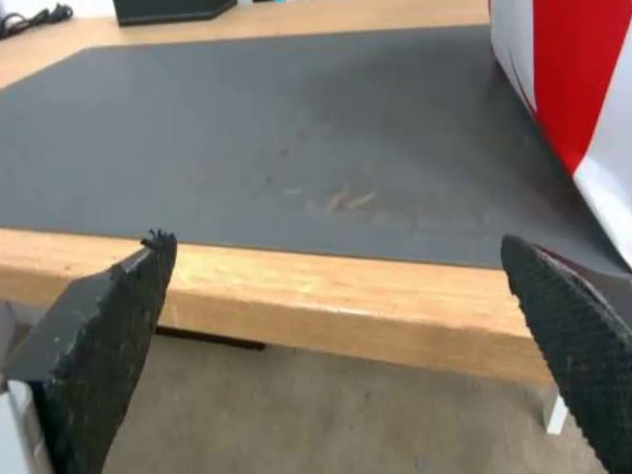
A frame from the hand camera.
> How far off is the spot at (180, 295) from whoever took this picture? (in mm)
About 226 mm.
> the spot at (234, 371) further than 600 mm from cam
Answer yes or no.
Yes.
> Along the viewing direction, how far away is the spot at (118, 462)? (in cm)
About 115.5 cm.
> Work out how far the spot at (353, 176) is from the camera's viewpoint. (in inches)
About 11.2 in.
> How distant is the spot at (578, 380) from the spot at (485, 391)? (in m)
About 1.239 m.
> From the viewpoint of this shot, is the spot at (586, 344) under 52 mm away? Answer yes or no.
No.
